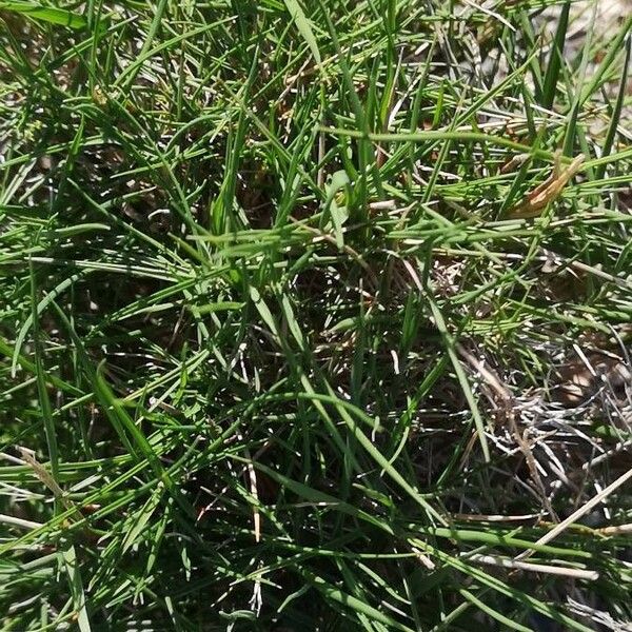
> From the curled dry leaf at x=547, y=190, how far is the small dry stick at x=511, y=420?
10.1 cm.
> does the camera sit more than 23 cm from the curled dry leaf at x=547, y=190
Yes or no?
Yes.
> What's the depth to the small dry stick at x=511, y=420?
56.2 cm.
> What is the distance between pixel x=465, y=461 and pixel x=520, y=336, measured point to point?
6.0 cm.
> how far away is pixel x=465, y=461 from the camera in this shot
57.9 cm.
> Work out how far pixel x=520, y=336 is from the camera's viewpoint.
58.1 cm.
> How far is pixel x=304, y=78 from where the picture was taken?
57.9 cm.
